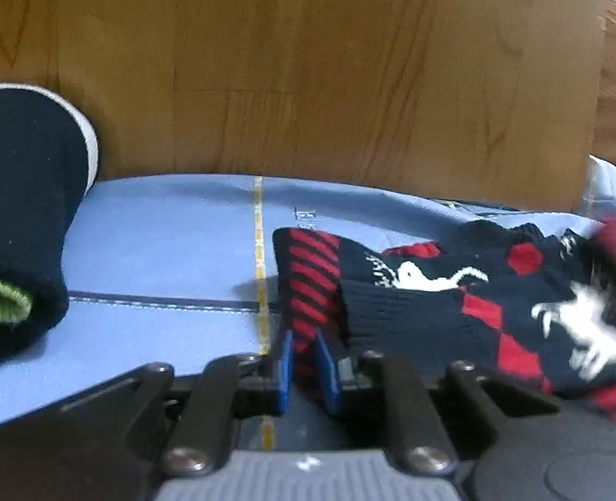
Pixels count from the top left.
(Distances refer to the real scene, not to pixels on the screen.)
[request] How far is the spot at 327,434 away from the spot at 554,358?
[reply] 11.3 cm
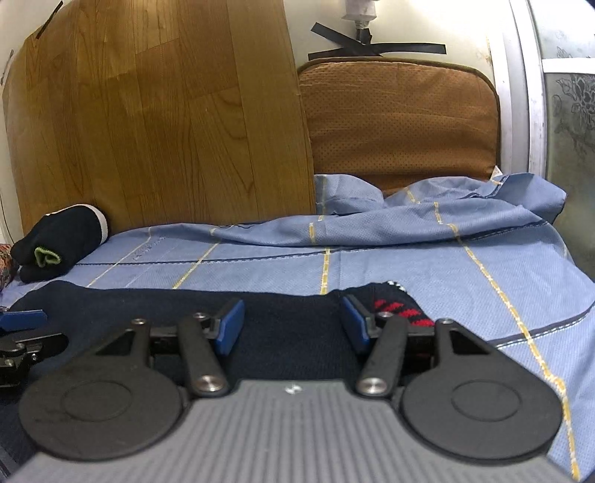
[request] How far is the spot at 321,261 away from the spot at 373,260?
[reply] 4.8 cm
